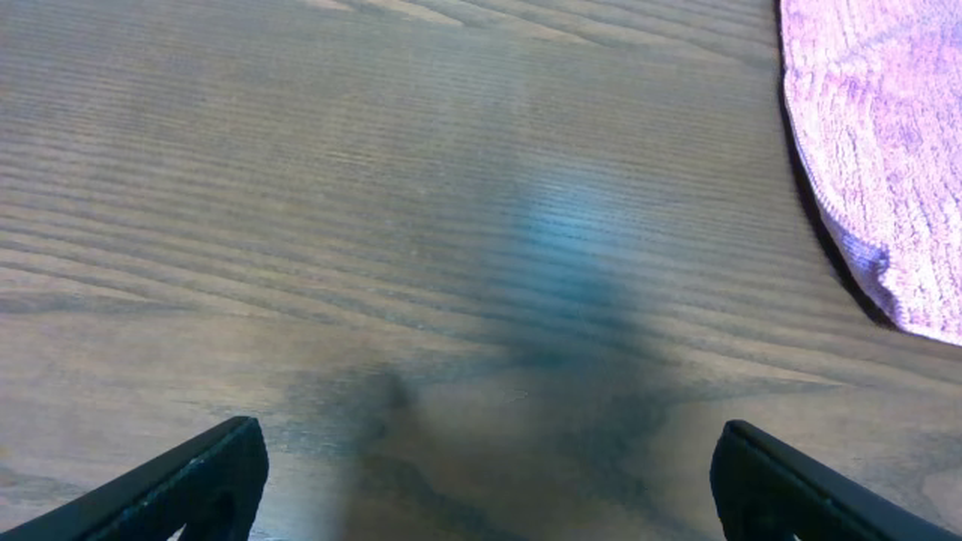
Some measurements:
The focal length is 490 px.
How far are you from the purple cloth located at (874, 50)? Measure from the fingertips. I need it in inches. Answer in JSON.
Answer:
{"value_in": 13.6}
